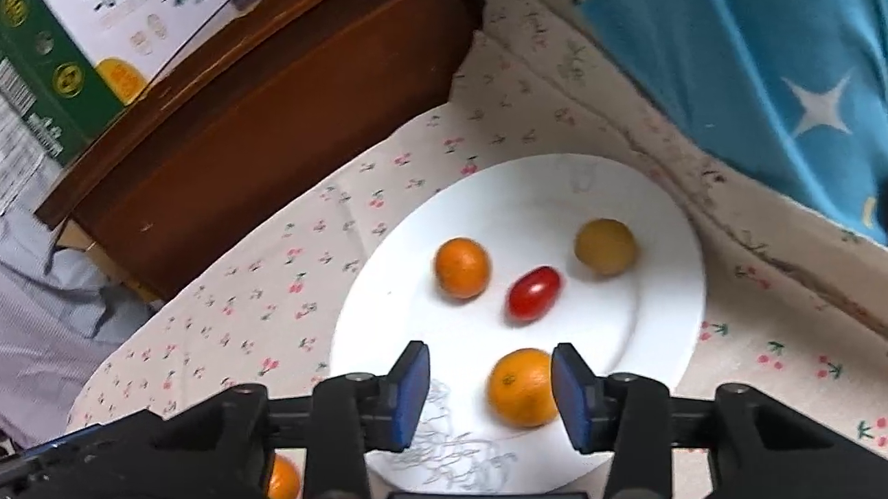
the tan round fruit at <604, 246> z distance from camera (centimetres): 23.6
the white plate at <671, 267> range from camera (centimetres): 22.1
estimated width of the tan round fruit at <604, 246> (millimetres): 31
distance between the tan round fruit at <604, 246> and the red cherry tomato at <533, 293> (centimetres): 4.0
